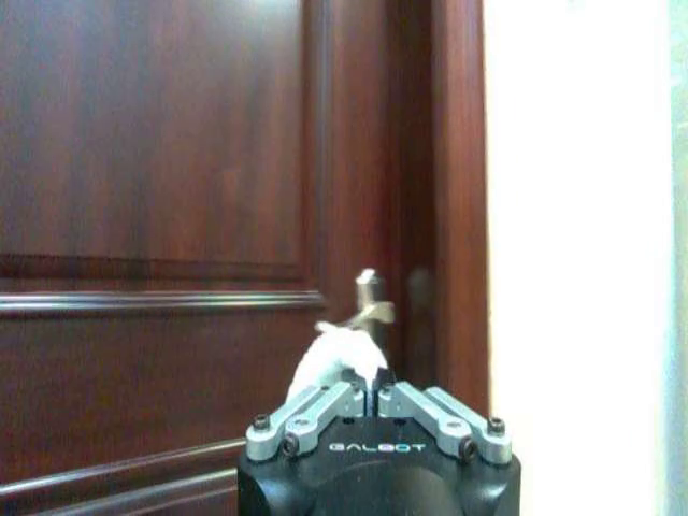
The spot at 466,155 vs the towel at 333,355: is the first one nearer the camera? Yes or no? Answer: No
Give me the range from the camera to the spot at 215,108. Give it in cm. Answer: 42.1 centimeters
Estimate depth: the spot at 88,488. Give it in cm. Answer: 35.4 centimeters
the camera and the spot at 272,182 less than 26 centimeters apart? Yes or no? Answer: No
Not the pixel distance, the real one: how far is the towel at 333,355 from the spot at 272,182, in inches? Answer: 11.2 inches
